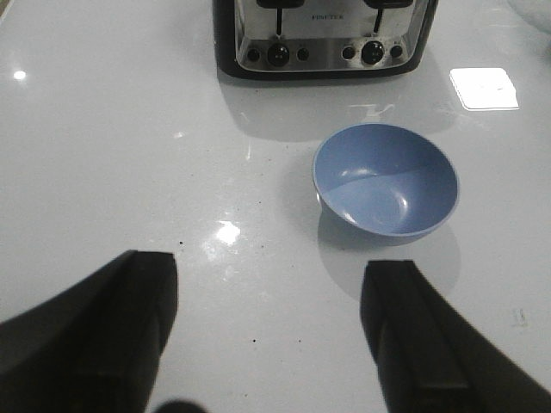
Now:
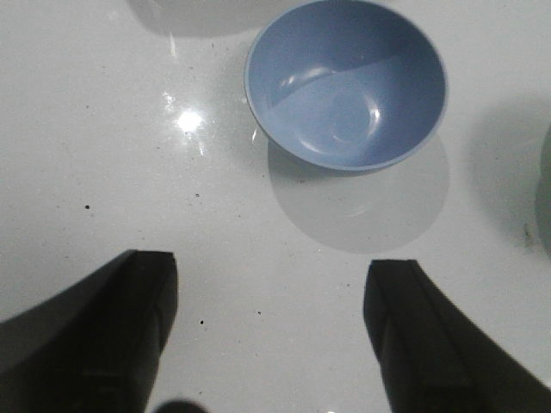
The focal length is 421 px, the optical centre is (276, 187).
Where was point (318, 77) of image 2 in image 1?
[364, 176]
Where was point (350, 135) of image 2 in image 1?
[384, 221]
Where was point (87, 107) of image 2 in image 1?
[191, 175]
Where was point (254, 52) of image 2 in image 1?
[320, 149]
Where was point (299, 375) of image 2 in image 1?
[327, 397]
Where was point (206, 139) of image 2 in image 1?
[274, 209]
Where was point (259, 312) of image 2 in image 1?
[300, 341]
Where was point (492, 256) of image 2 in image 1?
[495, 329]
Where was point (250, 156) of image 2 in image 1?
[306, 224]
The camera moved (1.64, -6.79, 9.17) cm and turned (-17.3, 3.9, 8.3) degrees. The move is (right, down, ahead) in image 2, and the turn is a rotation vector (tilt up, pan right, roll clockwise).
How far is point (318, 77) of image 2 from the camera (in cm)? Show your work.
In image 1: (364, 176)
Lens distortion: small
With the camera's turn undone = (364, 176) rotated by (17.3, -3.9, -8.3) degrees = (327, 34)
Parallax in y = 34 - 77 = -43 px
Pixels from centre = 34 - 187 = -153 px
Depth = (focal length * move down - pixels from centre * move ahead) / parallax = (421 * (-6.79) - (-153) * 9.17) / (-43) = (-2858.59 - (-1403.01)) / (-43) = -1455.58 / (-43) = 33.9 cm
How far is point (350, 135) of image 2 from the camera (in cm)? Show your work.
In image 1: (384, 221)
Lens distortion: small
With the camera's turn undone = (384, 221) rotated by (17.3, -3.9, -8.3) degrees = (351, 79)
Parallax in y = 79 - 135 = -56 px
Pixels from centre = 79 - 187 = -108 px
Depth = (focal length * move down - pixels from centre * move ahead) / parallax = (421 * (-6.79) - (-108) * 9.17) / (-56) = (-2858.59 - (-990.36)) / (-56) = -1868.23 / (-56) = 33.4 cm
